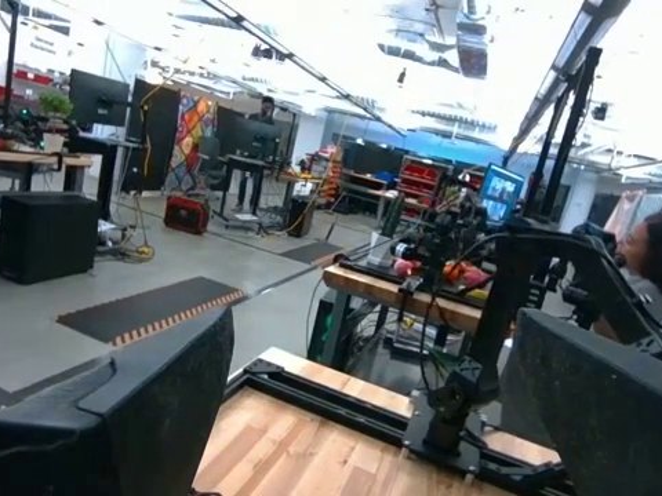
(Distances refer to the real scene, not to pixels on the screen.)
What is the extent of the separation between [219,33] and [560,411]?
20.165 ft

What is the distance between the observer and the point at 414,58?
528.7 cm

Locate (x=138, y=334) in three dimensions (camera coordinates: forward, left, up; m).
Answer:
(2.874, 1.228, -0.552)

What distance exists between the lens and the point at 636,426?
6.8 cm

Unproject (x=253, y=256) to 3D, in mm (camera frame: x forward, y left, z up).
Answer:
(5155, 890, -104)

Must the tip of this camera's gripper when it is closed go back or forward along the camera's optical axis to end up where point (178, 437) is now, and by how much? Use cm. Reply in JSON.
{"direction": "back", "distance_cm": 3.1}

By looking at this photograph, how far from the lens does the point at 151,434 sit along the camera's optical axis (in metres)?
0.068

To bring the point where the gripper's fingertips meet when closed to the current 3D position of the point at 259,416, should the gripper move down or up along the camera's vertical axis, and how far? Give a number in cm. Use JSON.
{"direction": "down", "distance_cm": 27.0}

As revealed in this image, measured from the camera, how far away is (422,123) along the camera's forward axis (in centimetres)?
545.0

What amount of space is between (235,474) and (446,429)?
34.7cm

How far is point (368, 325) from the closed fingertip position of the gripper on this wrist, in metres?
2.658

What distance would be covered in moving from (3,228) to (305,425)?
336.1 centimetres

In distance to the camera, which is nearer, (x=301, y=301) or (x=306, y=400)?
(x=306, y=400)

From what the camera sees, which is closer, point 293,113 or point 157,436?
point 157,436

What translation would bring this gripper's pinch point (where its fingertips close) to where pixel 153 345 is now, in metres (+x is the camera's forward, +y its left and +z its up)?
(-0.028, 0.045, 0.002)

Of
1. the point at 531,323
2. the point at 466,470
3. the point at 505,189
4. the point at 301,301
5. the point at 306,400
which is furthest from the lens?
the point at 301,301

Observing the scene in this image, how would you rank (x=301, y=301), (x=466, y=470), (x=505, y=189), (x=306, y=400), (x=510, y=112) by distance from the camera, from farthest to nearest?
(x=510, y=112)
(x=301, y=301)
(x=505, y=189)
(x=306, y=400)
(x=466, y=470)

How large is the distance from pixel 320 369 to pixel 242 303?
2859 millimetres

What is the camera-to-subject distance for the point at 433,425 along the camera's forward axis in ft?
2.463

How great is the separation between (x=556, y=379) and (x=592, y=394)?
1.1 centimetres

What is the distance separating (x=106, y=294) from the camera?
3.356 meters

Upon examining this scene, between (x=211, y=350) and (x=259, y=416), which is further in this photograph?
(x=259, y=416)

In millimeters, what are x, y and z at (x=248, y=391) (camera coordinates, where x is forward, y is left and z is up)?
(836, 153, -270)

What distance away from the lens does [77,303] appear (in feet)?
10.159

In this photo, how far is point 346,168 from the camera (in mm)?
5785

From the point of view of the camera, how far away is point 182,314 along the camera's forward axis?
10.786ft

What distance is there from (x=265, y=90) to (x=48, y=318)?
3.877 meters
